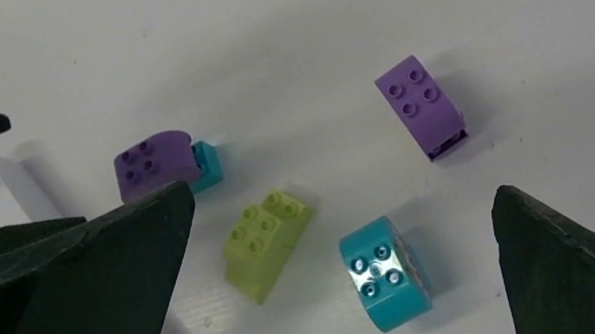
- If the lime brick at (267, 239) were slid right in the camera's view with the gripper held still, would the two get closer?
= yes
- To nest the teal brick at (384, 274) onto the lime brick at (267, 239), which horizontal direction must the teal brick at (384, 274) move as the camera sees it: right or left?
= left
